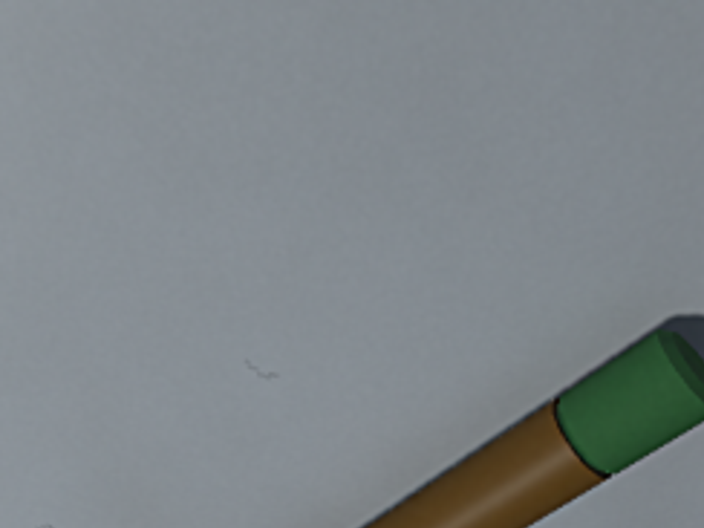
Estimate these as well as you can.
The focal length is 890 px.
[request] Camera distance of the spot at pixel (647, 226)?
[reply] 8.6 centimeters.
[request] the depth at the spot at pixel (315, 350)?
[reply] Looks like 9.4 centimeters.
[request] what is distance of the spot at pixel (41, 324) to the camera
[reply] It's 9.1 centimeters away.
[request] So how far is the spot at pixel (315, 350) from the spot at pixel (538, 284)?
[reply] Somewhere around 2.4 centimeters.
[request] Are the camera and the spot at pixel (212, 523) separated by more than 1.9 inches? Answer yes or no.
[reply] yes
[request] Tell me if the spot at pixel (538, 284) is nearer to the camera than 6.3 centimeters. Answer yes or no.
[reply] no
